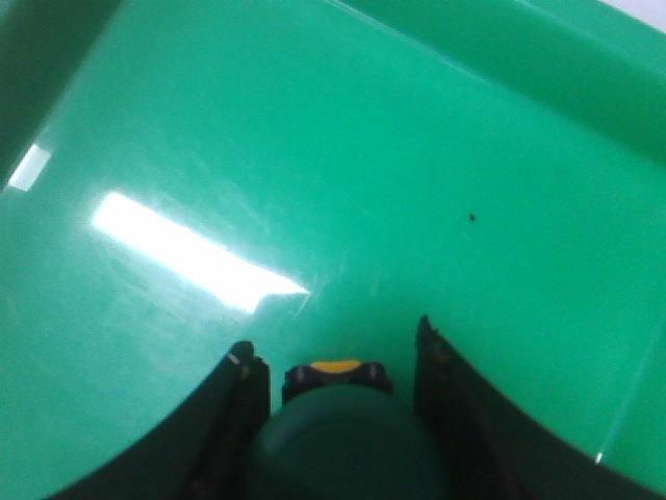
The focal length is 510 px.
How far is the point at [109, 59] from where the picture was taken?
18.9 cm
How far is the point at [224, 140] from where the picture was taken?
18.5 cm
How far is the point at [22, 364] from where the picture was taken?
17.1 cm
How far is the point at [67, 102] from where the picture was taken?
18.6 cm
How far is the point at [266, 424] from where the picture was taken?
9.5 cm
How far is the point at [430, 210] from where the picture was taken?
18.4 cm
